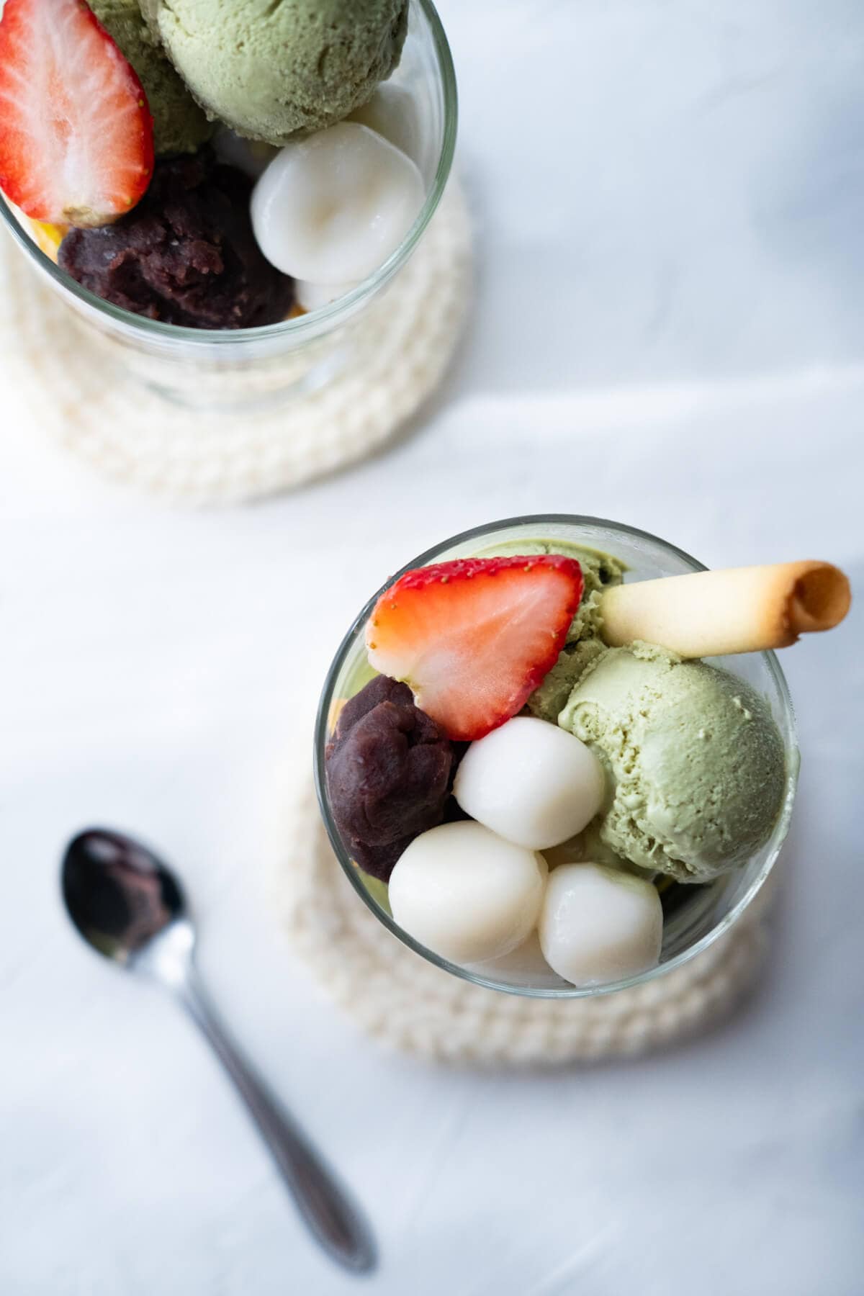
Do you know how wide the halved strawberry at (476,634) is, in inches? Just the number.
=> 1.2
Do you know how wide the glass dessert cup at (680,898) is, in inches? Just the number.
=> 3.6
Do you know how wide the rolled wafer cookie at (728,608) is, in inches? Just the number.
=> 0.5
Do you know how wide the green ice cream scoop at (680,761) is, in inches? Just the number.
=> 1.7
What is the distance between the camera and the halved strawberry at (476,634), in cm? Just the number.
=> 28.4
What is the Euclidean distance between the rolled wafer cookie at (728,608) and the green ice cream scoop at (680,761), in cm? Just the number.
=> 3.0
